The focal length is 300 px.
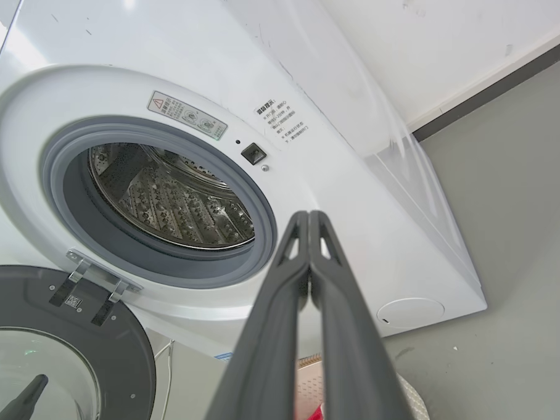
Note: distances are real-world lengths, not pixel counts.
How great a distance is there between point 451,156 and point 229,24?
0.738m

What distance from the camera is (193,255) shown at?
0.622 metres

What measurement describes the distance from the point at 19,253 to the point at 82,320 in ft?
0.511

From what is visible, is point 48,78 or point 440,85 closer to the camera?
point 48,78

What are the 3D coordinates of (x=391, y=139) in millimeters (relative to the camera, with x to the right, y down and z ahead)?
(193, -123, 514)

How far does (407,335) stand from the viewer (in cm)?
58.3

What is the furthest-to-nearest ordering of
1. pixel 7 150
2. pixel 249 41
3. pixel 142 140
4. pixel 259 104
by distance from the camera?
pixel 7 150, pixel 142 140, pixel 259 104, pixel 249 41

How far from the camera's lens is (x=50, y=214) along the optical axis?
1.610 ft

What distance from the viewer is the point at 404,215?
1.189 feet

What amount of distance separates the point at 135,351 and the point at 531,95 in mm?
1060

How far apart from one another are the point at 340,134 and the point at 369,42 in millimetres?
597

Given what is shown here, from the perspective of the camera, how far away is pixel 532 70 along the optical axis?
71.5 cm

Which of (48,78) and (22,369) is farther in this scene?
(22,369)

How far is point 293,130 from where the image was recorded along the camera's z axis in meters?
0.302

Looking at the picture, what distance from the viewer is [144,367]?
590 mm

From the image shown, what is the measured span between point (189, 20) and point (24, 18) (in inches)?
6.02

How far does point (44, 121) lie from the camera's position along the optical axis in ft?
1.194

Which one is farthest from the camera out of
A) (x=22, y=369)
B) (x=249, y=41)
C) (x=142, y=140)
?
(x=22, y=369)

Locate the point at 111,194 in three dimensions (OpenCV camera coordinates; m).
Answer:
(-0.312, -0.029, 0.587)

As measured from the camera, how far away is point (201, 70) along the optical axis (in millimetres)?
274

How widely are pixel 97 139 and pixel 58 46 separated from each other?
0.109 metres

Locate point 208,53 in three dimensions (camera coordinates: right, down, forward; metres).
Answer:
(-0.062, -0.135, 0.263)

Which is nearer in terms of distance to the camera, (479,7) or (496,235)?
(496,235)
